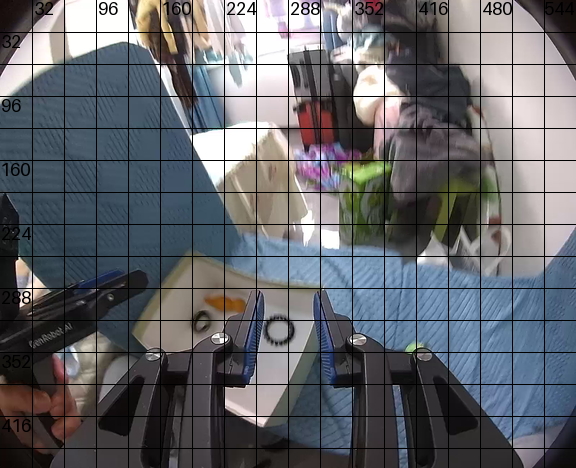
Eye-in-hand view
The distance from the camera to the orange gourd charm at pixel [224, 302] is 37 cm.
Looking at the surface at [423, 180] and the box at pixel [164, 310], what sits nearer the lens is the box at pixel [164, 310].
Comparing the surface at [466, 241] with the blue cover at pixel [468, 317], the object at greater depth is the surface at [466, 241].
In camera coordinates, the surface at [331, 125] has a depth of 136 cm.
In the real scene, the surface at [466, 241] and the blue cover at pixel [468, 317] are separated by 35 cm, point to point.
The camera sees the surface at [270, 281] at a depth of 28 cm.
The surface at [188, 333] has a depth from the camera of 35 cm.
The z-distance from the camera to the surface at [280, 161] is 74 cm.
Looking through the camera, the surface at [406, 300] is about 32 cm away.
